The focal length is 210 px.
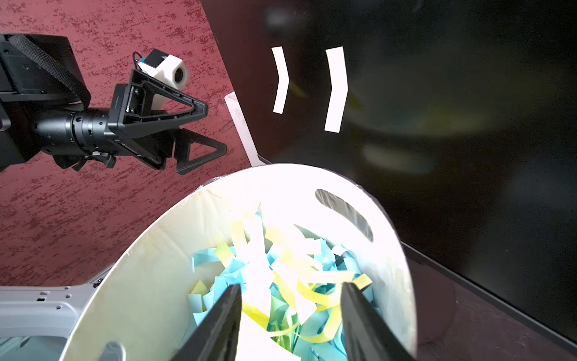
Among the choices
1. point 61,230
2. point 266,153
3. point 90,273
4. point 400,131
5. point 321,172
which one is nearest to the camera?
point 400,131

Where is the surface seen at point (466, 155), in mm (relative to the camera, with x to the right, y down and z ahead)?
(138, -18, 161)

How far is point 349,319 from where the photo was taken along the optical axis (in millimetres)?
85

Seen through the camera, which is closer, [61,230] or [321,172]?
[321,172]

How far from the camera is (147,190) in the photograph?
660 mm

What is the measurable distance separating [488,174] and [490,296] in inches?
5.58

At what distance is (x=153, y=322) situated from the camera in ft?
0.760

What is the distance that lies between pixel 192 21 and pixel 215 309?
2.452 ft

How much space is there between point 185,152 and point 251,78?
0.499 ft

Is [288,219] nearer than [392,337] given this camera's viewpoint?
No

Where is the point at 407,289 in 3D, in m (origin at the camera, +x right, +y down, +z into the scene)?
(0.072, 0.061, 0.127)

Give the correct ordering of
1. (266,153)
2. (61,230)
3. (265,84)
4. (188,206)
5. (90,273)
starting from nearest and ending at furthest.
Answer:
1. (188,206)
2. (265,84)
3. (266,153)
4. (61,230)
5. (90,273)

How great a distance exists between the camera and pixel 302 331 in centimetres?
18.5

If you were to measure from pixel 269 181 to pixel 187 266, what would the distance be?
152 mm

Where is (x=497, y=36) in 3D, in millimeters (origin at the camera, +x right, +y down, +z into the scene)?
(118, -75, 116)

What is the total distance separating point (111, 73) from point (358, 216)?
2.217 ft

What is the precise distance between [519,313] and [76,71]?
526 millimetres

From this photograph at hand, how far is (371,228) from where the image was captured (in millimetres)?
193

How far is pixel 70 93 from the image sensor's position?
242 mm

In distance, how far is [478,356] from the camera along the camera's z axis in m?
0.309

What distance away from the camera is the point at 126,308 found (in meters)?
0.210

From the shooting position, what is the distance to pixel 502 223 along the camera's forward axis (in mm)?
169
